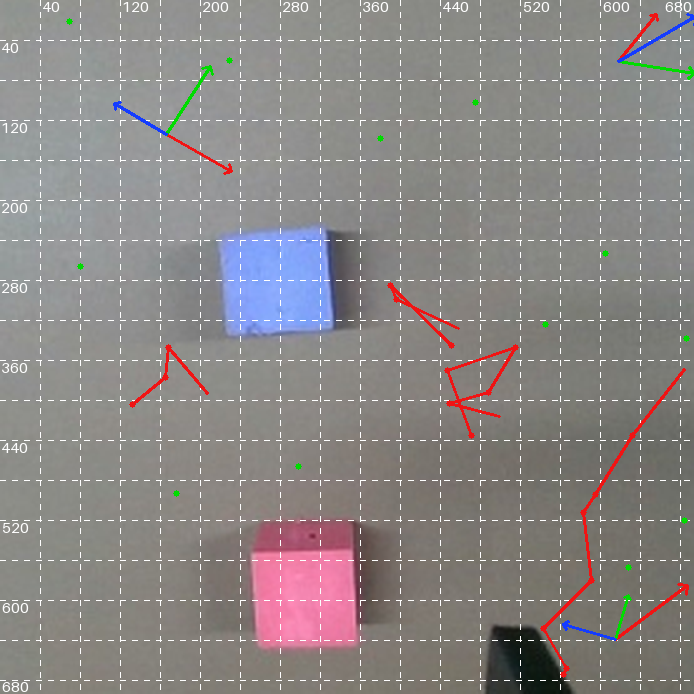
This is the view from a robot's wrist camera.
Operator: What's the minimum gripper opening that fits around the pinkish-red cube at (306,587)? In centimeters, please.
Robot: Looks like 6.2 centimeters.
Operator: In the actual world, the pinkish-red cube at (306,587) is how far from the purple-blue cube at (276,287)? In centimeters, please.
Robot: About 17.9 centimeters, straight-line.
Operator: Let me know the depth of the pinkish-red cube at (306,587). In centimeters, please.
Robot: I'd estimate 57.4 centimeters.
